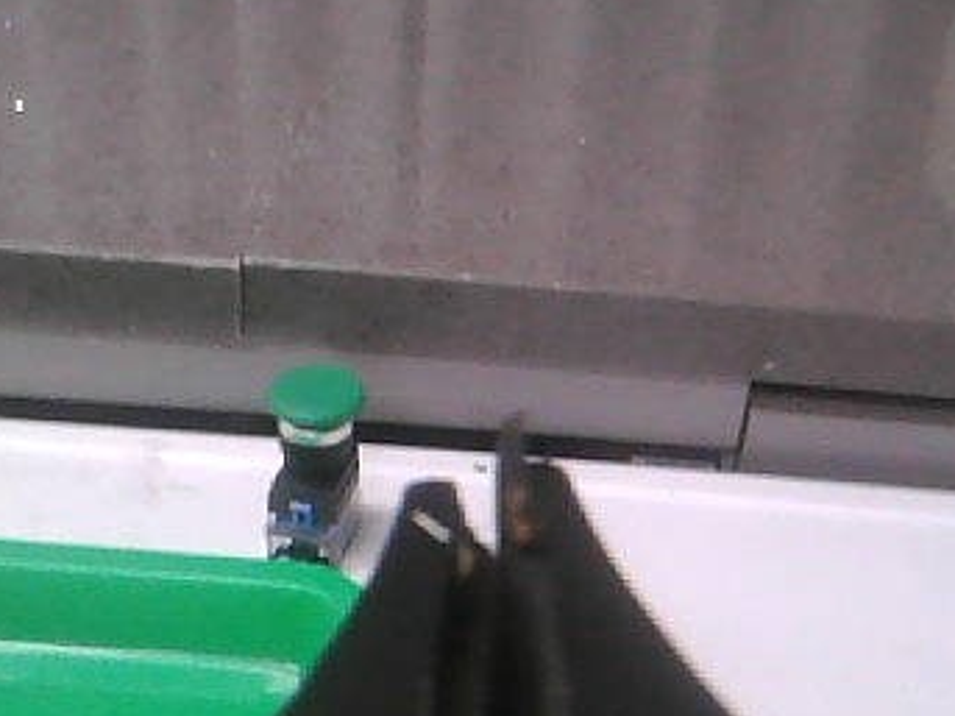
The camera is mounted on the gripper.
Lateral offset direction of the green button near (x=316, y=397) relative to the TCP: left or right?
left
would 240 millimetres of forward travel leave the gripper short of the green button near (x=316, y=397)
yes
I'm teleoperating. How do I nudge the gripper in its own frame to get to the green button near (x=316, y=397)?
64 millimetres to the left / 186 millimetres down / 374 millimetres forward
